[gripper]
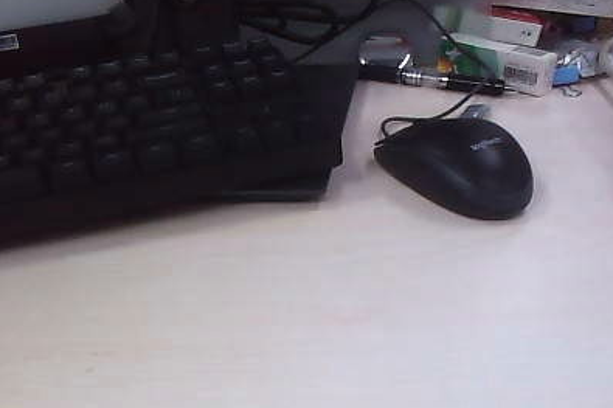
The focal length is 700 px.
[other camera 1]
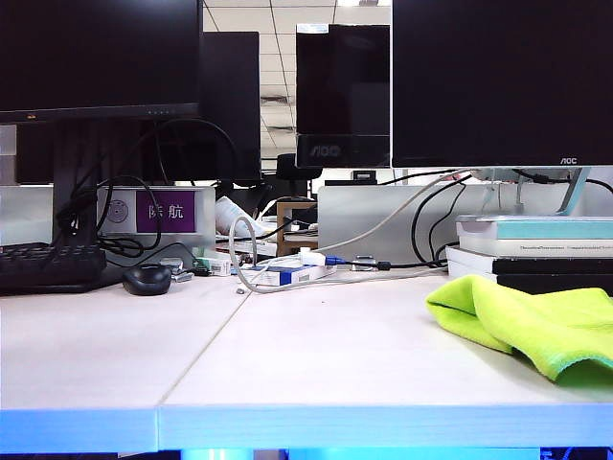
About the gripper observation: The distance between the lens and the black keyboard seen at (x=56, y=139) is 15.9 inches.
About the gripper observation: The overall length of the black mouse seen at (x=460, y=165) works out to 3.6 inches.
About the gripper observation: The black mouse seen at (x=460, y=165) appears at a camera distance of 15.4 inches.
